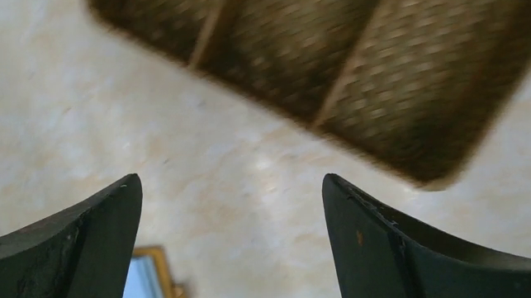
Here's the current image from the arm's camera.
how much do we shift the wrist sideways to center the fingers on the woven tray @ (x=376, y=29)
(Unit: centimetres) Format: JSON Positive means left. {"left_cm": -10.0}
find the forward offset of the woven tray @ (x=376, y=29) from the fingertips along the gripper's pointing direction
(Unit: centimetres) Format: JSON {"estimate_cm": 13.6}
